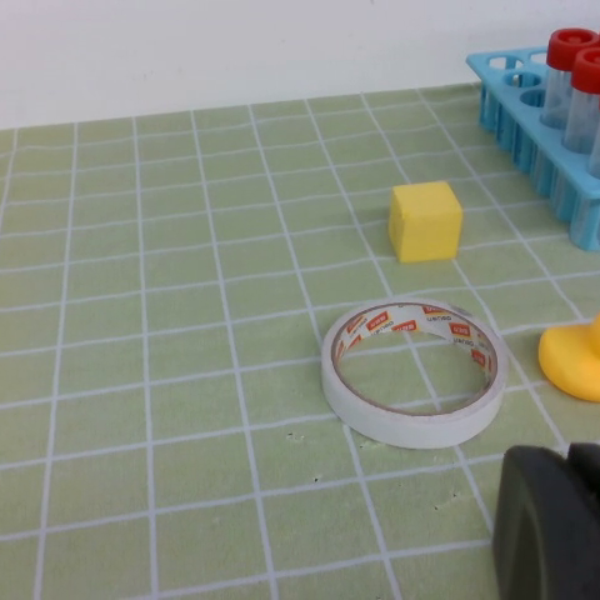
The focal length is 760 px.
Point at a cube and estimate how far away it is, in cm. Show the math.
Pixel: (425, 215)
Edge pixels: (425, 183), (425, 260)
Size in pixels = 260 - 183 = 77 px
True size ≈ 5.1 cm
Distance from the camera = focal length * true size / size in pixels = 760 * 5.1 / 77 = 50.3 cm
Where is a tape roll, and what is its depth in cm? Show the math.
Pixel: (384, 424)
Edge pixels: (322, 362), (505, 384)
Size in pixels = sqrt((505 - 322)^2 + (384 - 362)^2) = 184 px
True size ≈ 9.5 cm
Distance from the camera = focal length * true size / size in pixels = 760 * 9.5 / 184 = 39.2 cm
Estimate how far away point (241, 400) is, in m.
0.413
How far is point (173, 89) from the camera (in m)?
0.678
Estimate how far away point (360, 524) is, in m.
0.350
